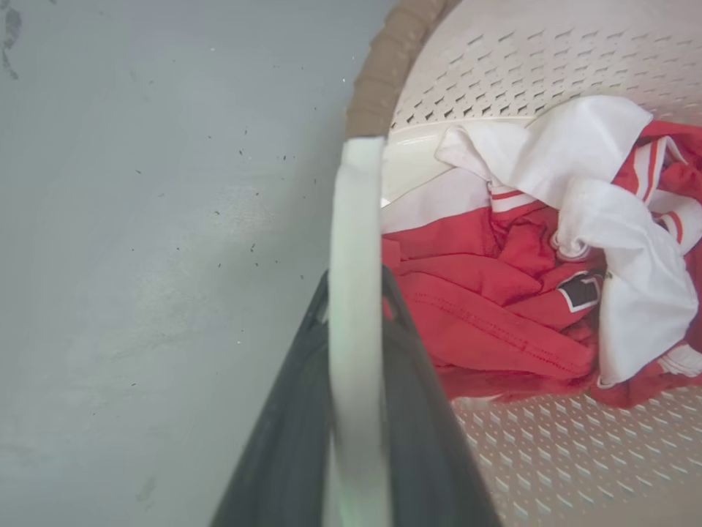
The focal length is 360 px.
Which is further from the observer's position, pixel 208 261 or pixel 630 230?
pixel 208 261

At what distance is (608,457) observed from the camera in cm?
21.2

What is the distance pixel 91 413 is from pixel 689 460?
0.374m

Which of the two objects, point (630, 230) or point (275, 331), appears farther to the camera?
point (275, 331)

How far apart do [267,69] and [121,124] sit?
10.1 centimetres

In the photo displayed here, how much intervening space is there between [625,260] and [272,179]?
0.226 metres

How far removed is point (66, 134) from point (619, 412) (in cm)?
41.0

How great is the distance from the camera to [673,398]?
9.11 inches

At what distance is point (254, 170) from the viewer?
0.246m

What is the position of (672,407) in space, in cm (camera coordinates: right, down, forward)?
(21.8, 9.8, 22.8)

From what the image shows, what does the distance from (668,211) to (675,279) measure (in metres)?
0.046

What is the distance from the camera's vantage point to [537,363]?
0.216m

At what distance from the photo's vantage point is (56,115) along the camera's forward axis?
228 mm

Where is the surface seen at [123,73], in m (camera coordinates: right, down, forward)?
(-0.146, -0.122, 0.226)

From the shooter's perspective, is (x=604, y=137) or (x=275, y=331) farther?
(x=275, y=331)

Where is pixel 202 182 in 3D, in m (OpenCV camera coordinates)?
(-0.101, -0.055, 0.244)

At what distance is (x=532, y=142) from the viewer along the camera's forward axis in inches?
8.69

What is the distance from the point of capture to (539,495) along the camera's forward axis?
7.86 inches

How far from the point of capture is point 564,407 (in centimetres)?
24.0

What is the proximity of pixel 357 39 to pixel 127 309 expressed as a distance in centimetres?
24.3

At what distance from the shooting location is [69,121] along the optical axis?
0.754 ft
